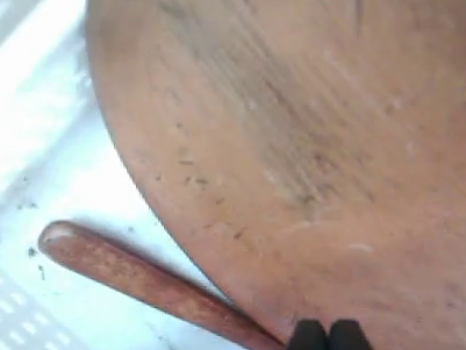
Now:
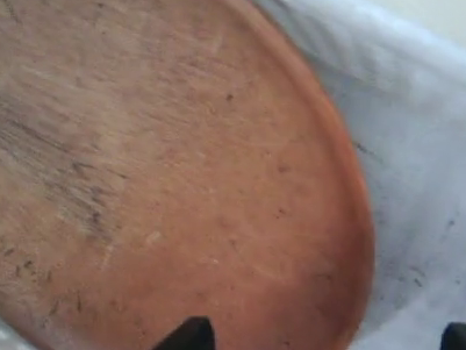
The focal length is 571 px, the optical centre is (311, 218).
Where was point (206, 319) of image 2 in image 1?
on the gripper
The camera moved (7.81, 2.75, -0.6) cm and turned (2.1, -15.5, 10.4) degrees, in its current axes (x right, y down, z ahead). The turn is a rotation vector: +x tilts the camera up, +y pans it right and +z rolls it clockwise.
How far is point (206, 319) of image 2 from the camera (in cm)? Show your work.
Same point in image 1: it moves with the camera, so can't triangulate
Depth ≈ 11.2 cm
